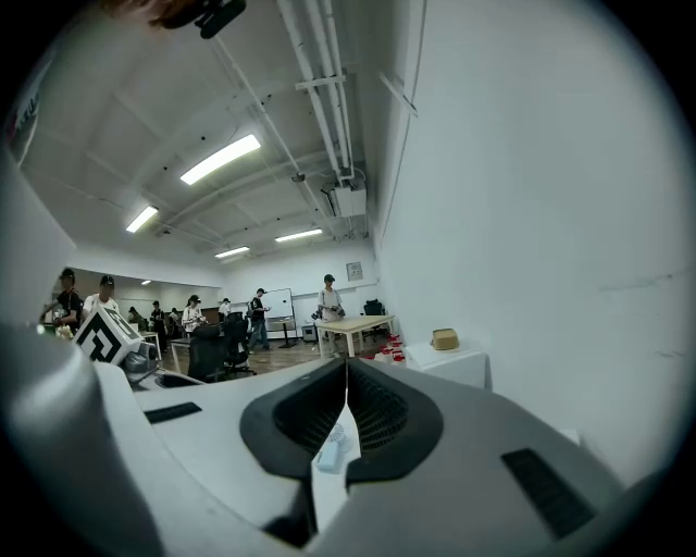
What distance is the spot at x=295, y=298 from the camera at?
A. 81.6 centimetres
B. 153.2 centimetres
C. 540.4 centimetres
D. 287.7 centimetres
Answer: C
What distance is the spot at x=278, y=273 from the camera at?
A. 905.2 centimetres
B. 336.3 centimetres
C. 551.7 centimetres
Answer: C
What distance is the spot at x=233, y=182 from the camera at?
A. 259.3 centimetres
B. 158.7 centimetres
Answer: A
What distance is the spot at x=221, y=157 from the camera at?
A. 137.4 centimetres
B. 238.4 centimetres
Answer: A
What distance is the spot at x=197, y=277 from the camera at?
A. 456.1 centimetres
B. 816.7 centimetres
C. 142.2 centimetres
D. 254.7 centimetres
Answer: A
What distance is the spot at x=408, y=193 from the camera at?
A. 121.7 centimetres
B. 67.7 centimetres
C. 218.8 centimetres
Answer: A
